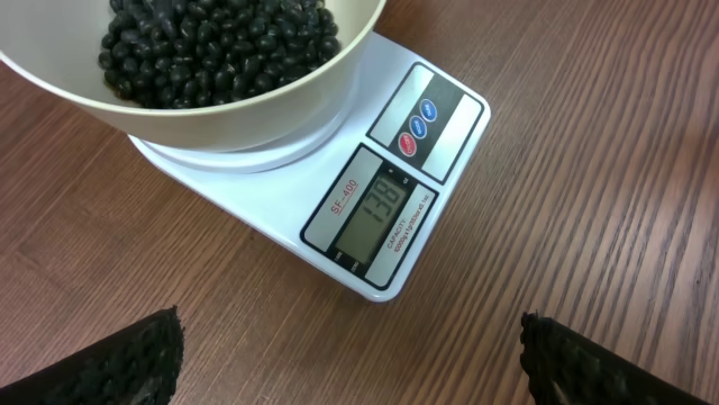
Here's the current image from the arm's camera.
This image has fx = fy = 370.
**Question:** Shift the hand to face the bowl at pixel <53, 29>: how much over and up or down? Round it. Don't use digits.
**Answer:** six inches to the left, then three inches up

**Question:** How much approach distance remains between the fingertips and the display at pixel <383, 201>? Round it. Don't use digits.
**Answer:** five inches

**Question:** Estimate depth: the bowl at pixel <53, 29>. Round it. Don't use digits.
**Answer:** seven inches

**Question:** Right or left: which way to slide the gripper toward the display at pixel <383, 201>?
**Answer:** right

**Question:** Is the scale at pixel <343, 189> still farther away than 10 inches along the line the tool tip is pointing?
**Answer:** nope

